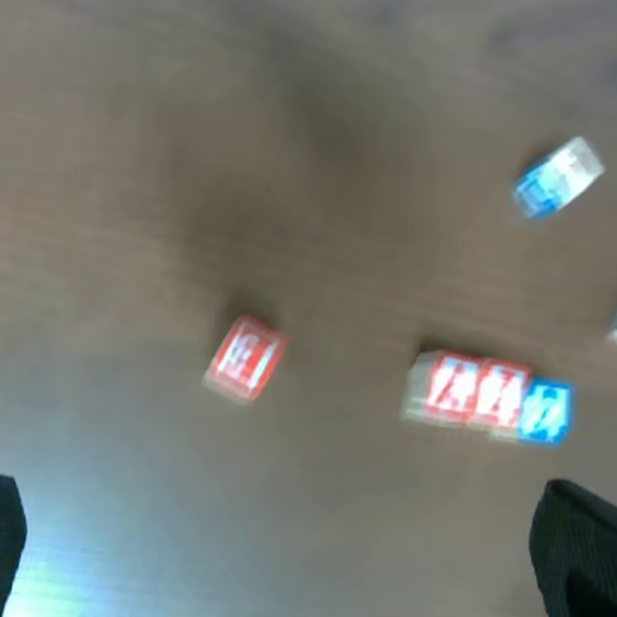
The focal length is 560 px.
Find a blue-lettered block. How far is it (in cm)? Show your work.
Pixel: (549, 401)
Edge pixels: (542, 442), (550, 381)
Size in the image = sqrt((550 - 542)**2 + (442 - 381)**2) = 62 px
True size ~ 3.7 cm
Depth = focal length * true size / size in the image = 560 * 3.7 / 62 = 33.4 cm
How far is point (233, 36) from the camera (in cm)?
36.2
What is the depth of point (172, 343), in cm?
32.3
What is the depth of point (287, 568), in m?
0.317
